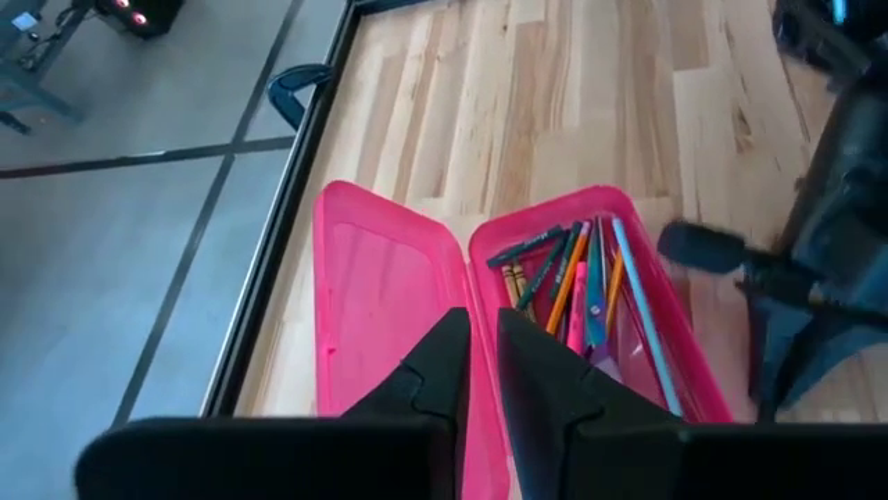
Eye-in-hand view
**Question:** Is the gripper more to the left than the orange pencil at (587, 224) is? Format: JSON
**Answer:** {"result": true}

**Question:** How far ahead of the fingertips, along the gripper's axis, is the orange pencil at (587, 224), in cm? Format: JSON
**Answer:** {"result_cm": 28.7}

